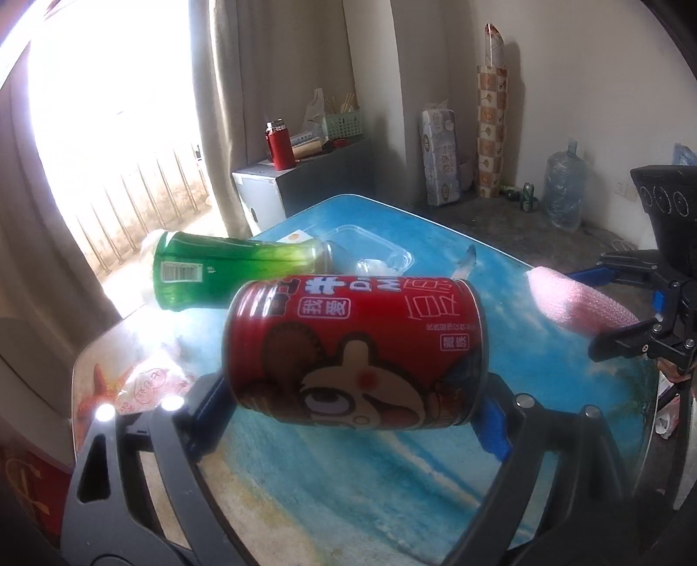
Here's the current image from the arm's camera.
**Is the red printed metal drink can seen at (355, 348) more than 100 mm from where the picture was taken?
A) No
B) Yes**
A

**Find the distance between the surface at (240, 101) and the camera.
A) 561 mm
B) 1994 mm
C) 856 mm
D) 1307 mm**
C

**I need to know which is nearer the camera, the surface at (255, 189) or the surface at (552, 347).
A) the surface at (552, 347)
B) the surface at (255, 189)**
A

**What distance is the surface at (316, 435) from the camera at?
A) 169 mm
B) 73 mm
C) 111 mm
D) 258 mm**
A

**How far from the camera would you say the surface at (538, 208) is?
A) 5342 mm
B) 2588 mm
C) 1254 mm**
C

